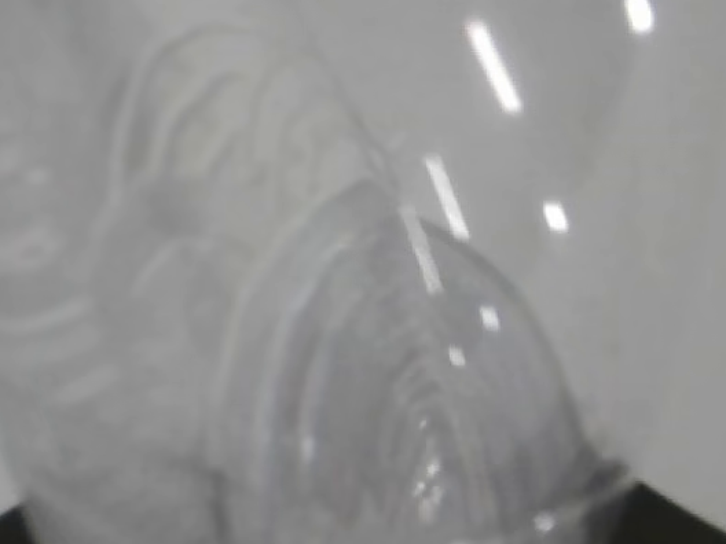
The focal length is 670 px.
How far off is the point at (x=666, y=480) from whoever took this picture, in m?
Roughly 0.335 m
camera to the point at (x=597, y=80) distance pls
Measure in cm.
Roughly 34.5 cm
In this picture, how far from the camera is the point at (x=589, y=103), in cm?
Roughly 34.6 cm
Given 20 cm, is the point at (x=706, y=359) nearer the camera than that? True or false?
False
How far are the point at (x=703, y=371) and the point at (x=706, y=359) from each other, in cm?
Roughly 0.6 cm
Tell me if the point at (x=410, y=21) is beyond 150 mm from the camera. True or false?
True
